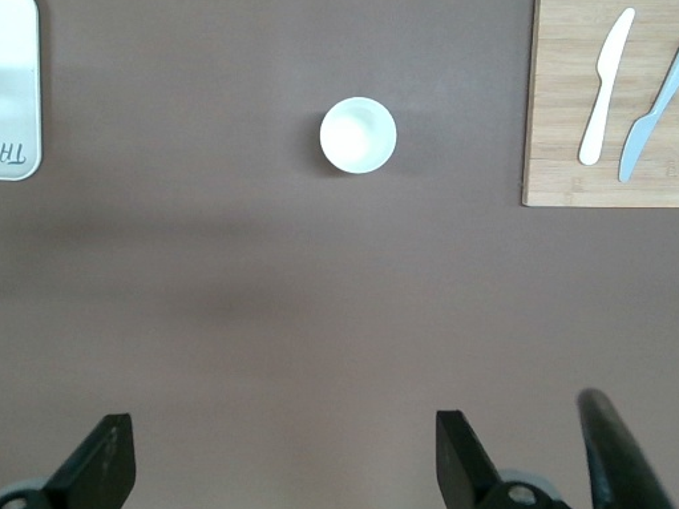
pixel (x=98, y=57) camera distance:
56 cm
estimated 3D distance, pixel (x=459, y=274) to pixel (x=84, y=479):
55 cm
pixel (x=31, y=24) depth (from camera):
55 cm
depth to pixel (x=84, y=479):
12 cm
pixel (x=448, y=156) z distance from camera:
60 cm
